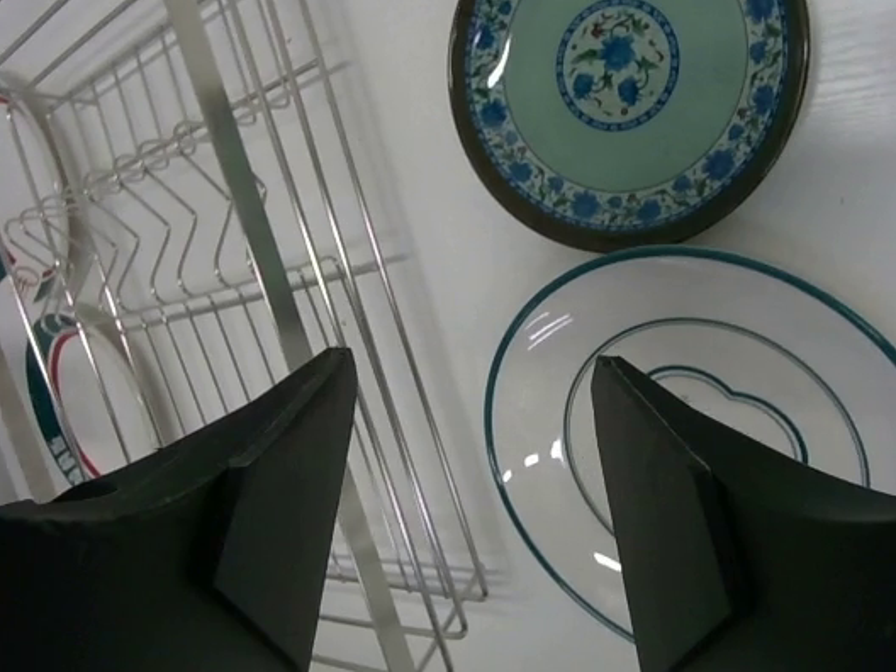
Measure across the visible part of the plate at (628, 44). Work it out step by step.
Real span: about 14.8 cm
Opposite edges: (450, 55), (808, 55)
Span in pixels = 808 - 450 = 358 px
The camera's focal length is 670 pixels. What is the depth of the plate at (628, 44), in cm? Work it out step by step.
Depth = focal length * real span / span in pixels = 670 * 14.8 / 358 = 27.7 cm
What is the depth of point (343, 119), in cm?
36.4
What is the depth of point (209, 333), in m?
0.48
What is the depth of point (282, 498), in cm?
9.6
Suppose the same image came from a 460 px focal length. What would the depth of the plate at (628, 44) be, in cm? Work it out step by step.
Depth = focal length * real span / span in pixels = 460 * 14.8 / 358 = 19.0 cm
